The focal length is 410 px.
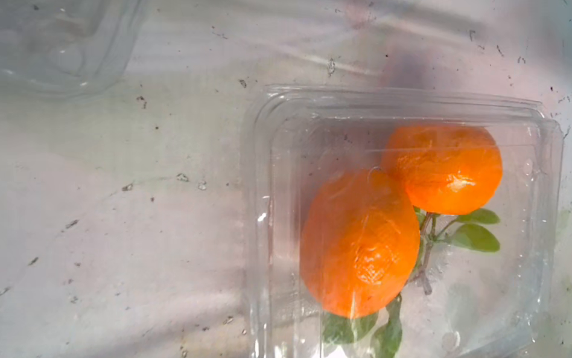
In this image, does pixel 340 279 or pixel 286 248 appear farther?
pixel 286 248

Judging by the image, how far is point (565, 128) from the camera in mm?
301

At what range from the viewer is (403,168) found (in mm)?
196

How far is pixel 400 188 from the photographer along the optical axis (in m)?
0.19

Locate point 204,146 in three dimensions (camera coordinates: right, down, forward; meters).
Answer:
(-0.034, -0.014, 0.197)

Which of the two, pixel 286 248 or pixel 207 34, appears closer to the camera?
pixel 207 34

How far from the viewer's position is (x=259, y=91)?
20.1 centimetres

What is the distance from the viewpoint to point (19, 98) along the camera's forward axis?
17.2 cm

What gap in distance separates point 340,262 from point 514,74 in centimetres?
20.1

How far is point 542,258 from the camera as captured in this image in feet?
1.03

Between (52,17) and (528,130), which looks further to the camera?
(528,130)

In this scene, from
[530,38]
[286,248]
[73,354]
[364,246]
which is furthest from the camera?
[530,38]

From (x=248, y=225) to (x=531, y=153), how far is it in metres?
0.23

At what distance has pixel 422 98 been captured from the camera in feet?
0.78

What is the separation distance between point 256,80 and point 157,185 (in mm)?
61

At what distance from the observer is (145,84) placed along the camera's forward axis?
18.4 centimetres

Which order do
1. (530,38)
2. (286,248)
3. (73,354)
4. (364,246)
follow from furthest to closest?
(530,38)
(286,248)
(73,354)
(364,246)

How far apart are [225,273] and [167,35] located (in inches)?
4.13

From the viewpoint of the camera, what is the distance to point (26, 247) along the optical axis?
18.1cm

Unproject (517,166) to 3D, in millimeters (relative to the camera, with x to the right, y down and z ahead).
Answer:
(179, -8, 283)

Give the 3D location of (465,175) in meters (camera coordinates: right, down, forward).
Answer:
(0.089, -0.001, 0.188)

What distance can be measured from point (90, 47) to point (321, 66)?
9.8 cm

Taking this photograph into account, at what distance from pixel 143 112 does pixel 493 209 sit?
0.773ft
